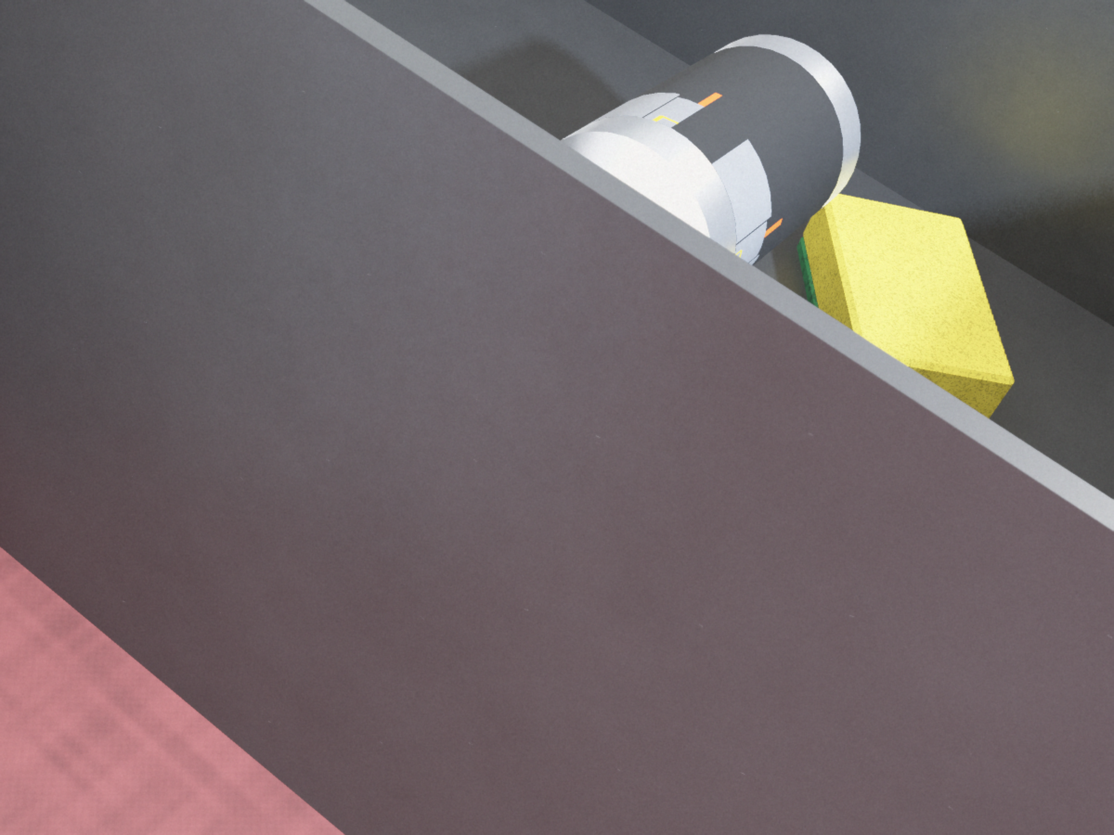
- depth to point (x=694, y=224): 41.6 centimetres.
- camera range to point (x=476, y=521): 28.0 centimetres.
- estimated depth of the sponge seen at (x=908, y=293): 54.4 centimetres.
- nearer of point (x=720, y=57) and point (x=668, y=352): Point (x=668, y=352).
